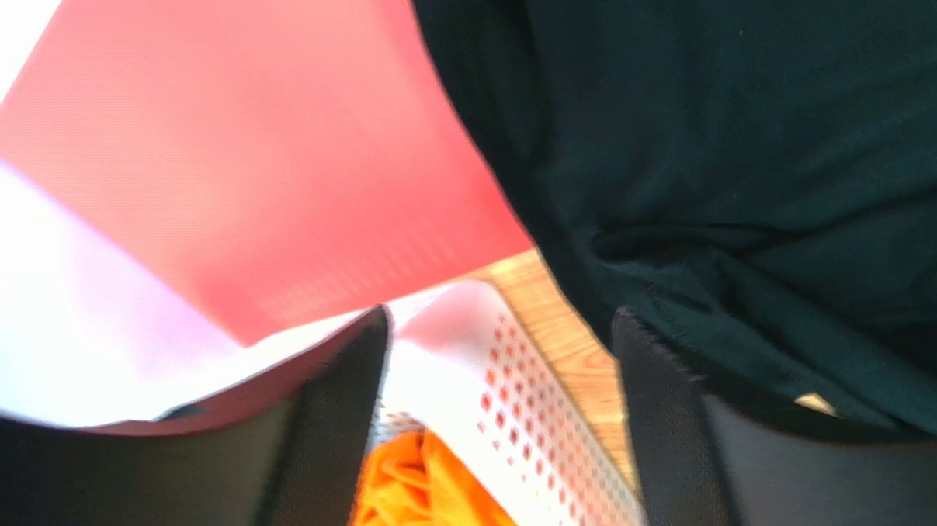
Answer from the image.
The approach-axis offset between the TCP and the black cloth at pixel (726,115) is 6.5 cm.
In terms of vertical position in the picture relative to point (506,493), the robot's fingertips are further up.
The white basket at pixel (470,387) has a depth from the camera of 19.1 cm.
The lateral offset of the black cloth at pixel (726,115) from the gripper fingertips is 7.6 cm to the right.
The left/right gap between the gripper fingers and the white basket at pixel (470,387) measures 1.2 cm to the left.
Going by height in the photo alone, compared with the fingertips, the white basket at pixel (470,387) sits lower.
